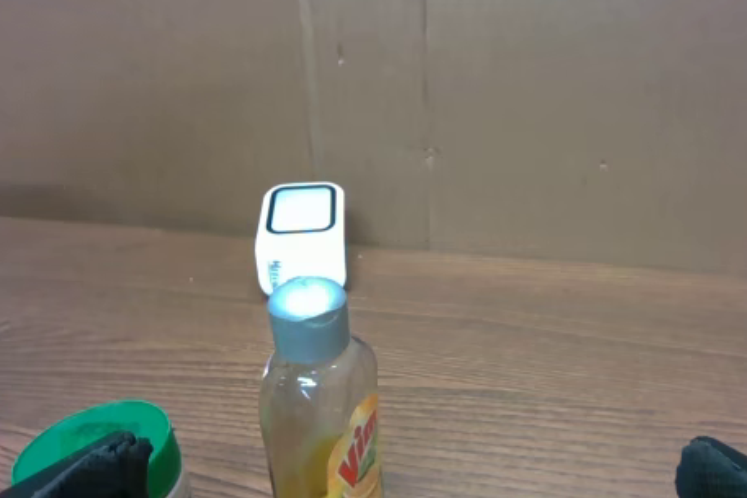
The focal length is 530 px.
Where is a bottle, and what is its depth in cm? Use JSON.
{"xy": [319, 397], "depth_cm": 21.2}
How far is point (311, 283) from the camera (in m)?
0.218
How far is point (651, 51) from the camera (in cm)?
51.0
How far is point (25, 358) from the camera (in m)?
0.461
